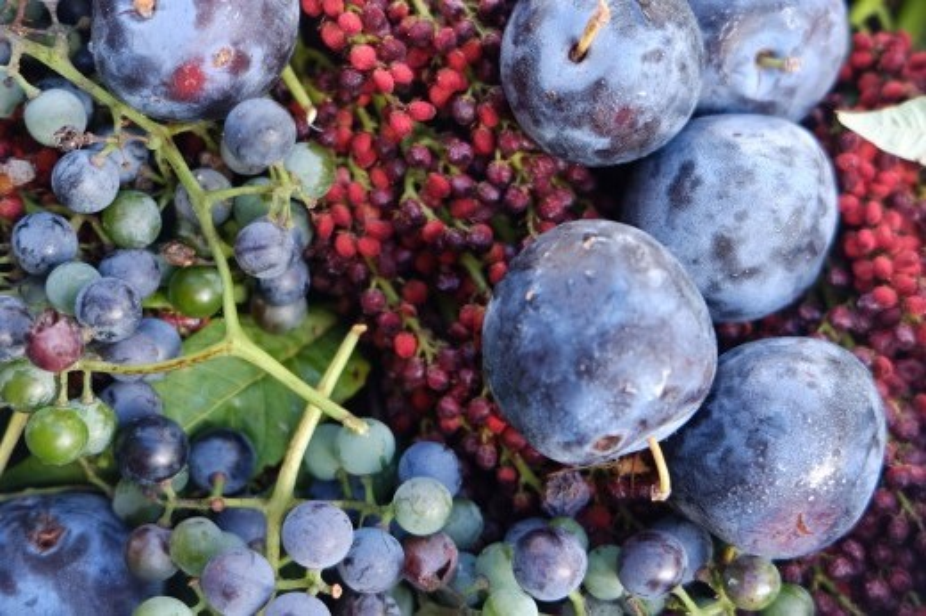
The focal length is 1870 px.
Prompt: the plum stem located at (659, 470), width
Response: 0.2 cm or so.

Prompt: To pick up the green grape located at (56, 435), how wide is it across?
Response: Something like 1.0 cm.

Prompt: What's the grasp width for the dark purple plum located at (597, 342)?
Response: 3.9 cm, roughly.

